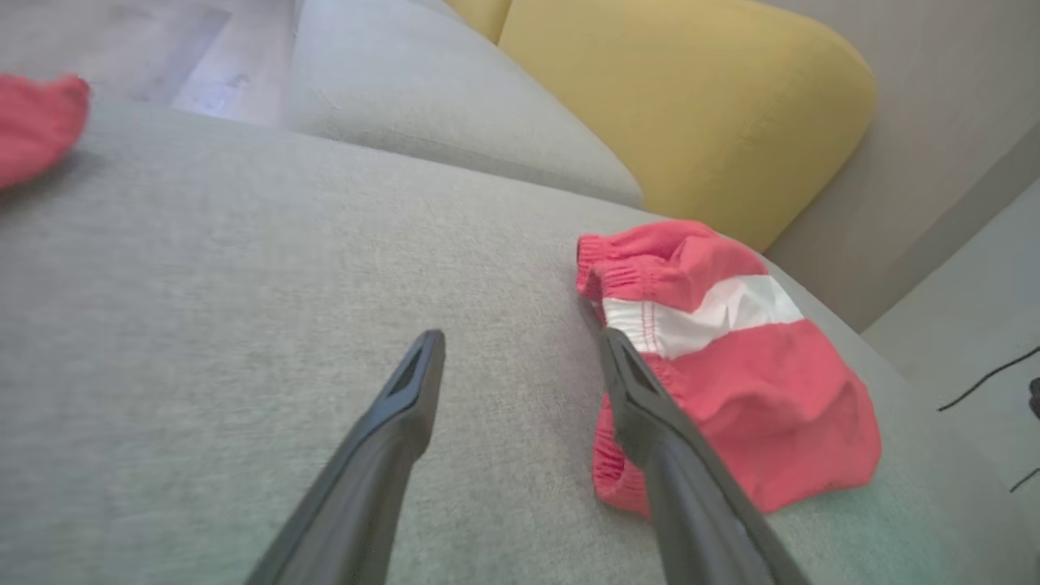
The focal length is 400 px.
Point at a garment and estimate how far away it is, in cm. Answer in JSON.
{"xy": [752, 372], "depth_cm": 18.7}
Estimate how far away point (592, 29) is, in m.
0.903
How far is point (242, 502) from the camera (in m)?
0.106
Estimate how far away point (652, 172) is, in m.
0.737
